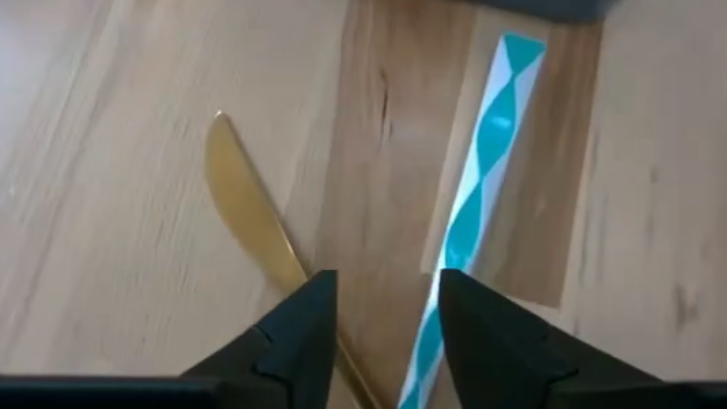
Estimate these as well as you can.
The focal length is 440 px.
**Should the hand be moved left or right to match up with the twisted pale blue-silver utensil located at (477, 190)?**
right

**Should the hand be moved left or right to match up with the tan knife located at (245, 207)?**
left

**How much up-down offset separates the tan knife located at (245, 207) from the TCP's approach line in the tool frame? A rough figure will do. Don't use digits.**
one centimetre up

**distance camera the twisted pale blue-silver utensil located at (477, 190)
A rough figure will do. Don't use digits.**
fourteen centimetres

